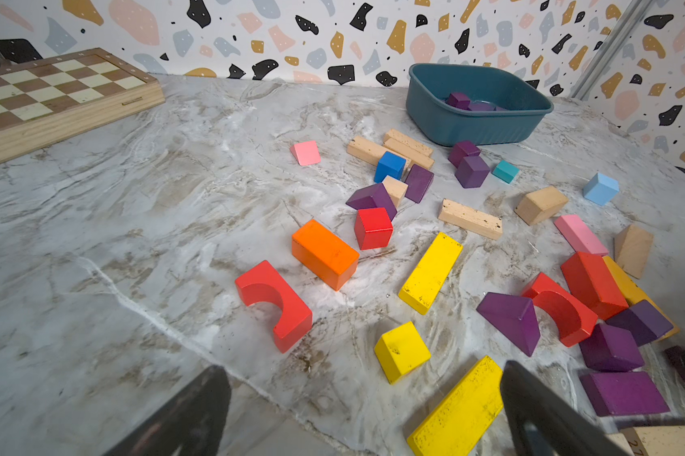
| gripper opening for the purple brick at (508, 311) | 4cm |
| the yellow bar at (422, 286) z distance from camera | 25cm |
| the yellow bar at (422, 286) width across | 3cm |
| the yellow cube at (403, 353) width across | 4cm |
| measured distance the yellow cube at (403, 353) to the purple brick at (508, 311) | 11cm |
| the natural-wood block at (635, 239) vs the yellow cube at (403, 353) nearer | The yellow cube |
